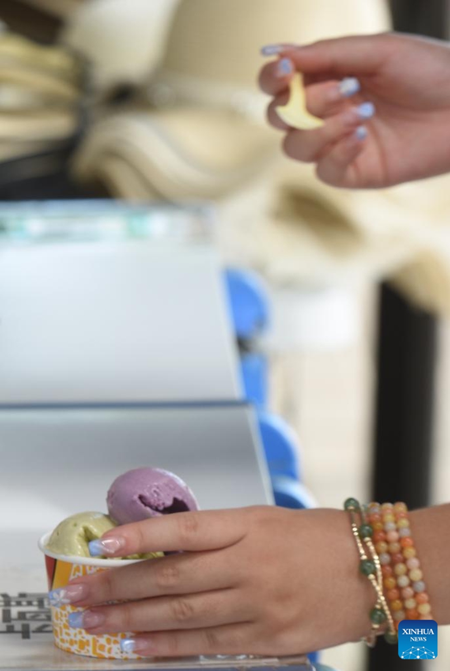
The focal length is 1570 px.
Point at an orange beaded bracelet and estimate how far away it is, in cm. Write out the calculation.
Location: (399, 562)
Endpoints: (383, 503), (413, 618)
Apparent size = √((413 - 383)² + (618 - 503)²) = 119 px
True size ≈ 5.8 cm
Distance = focal length · true size / apparent size = 1570 · 5.8 / 119 = 76.5 cm
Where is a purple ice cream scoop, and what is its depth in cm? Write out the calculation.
Location: (148, 495)
Endpoints: (107, 499), (191, 492)
Apparent size = √((191 - 107)² + (499 - 492)²) = 84 px
True size ≈ 4.1 cm
Distance = focal length · true size / apparent size = 1570 · 4.1 / 84 = 76.6 cm
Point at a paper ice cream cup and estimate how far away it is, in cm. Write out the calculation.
Location: (61, 613)
Endpoints: (50, 532), (98, 657)
Apparent size = √((98 - 50)² + (657 - 532)²) = 134 px
True size ≈ 6.2 cm
Distance = focal length · true size / apparent size = 1570 · 6.2 / 134 = 72.6 cm
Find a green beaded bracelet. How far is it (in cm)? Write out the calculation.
Location: (371, 573)
Endpoints: (352, 497), (387, 641)
Apparent size = √((387 - 352)² + (641 - 497)²) = 148 px
True size ≈ 7.1 cm
Distance = focal length · true size / apparent size = 1570 · 7.1 / 148 = 75.3 cm
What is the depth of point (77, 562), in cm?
72.0
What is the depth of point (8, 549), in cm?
80.2
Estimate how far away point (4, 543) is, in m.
0.81
